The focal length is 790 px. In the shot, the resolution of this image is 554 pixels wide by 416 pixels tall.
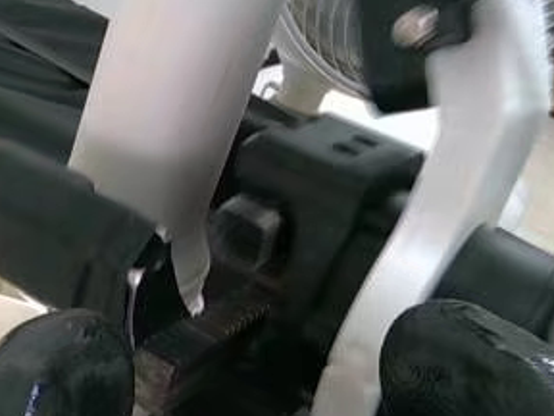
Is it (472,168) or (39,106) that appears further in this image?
(39,106)

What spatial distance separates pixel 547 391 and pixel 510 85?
8.0 cm

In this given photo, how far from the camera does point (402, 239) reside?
15.1cm

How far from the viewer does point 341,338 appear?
0.508 ft

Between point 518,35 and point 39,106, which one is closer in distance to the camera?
point 518,35

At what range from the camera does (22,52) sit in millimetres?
422

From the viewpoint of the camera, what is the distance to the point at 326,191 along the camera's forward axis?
0.527 ft

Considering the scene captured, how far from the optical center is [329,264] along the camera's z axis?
163 millimetres

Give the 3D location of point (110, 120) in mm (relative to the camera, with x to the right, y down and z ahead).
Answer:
(-38, -20, 178)

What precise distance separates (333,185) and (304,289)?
0.023 m

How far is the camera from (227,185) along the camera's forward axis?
0.634 feet

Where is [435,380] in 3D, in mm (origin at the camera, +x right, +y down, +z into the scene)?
(17, 18, 84)

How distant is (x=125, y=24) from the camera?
17.5 centimetres

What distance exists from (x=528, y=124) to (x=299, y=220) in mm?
46

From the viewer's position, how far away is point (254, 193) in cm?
17.0

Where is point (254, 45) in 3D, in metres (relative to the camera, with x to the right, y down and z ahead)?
(-0.005, -0.036, 0.179)

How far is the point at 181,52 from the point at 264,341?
0.066 meters

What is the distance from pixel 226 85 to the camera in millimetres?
178

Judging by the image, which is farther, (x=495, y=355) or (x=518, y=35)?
(x=518, y=35)

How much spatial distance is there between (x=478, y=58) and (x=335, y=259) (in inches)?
1.82

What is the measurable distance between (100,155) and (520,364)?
126mm

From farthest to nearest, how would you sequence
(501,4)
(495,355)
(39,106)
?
1. (39,106)
2. (501,4)
3. (495,355)

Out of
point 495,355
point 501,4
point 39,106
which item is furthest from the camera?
point 39,106
